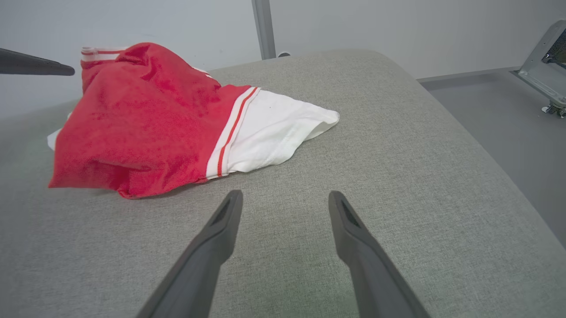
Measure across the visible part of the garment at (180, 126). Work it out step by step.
Actual size ≈ 21.6 cm
Edges: (73, 111), (299, 143)
Apparent size = √((299 − 73)² + (143 − 111)²) = 228 px
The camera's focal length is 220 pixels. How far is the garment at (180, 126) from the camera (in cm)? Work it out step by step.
Distance = focal length × actual size / apparent size = 220 × 21.6 / 228 = 20.8 cm
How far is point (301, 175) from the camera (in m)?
0.219
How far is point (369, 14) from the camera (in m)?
0.586
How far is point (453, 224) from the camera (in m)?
0.181
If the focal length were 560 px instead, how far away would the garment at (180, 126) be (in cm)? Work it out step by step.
Distance = focal length × actual size / apparent size = 560 × 21.6 / 228 = 53.1 cm
